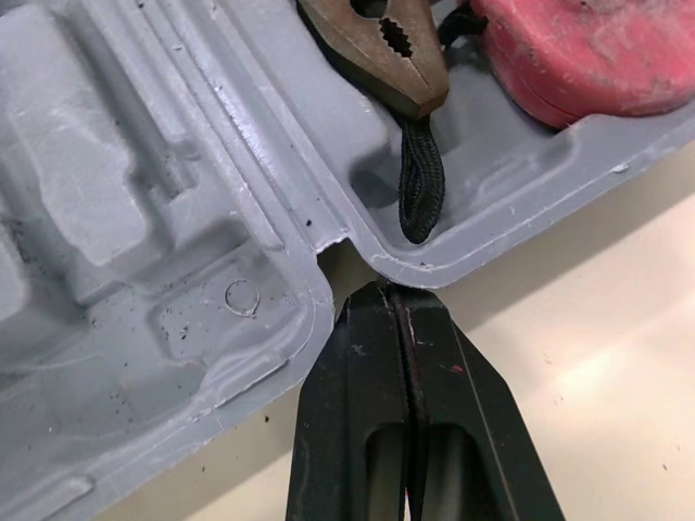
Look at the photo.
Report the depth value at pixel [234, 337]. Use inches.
Its depth is about 4 in.
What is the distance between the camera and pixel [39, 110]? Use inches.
That's 4 in.
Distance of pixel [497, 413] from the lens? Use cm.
Around 6 cm.
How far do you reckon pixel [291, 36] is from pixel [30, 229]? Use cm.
Straight line: 7 cm.
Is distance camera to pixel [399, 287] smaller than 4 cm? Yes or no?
no
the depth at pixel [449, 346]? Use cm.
Approximately 7 cm.
